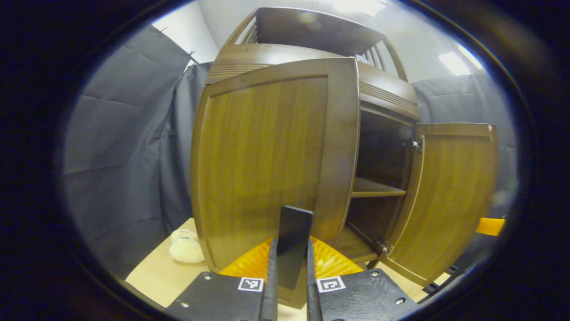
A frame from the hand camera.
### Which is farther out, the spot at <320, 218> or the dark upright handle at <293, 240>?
spot at <320, 218>

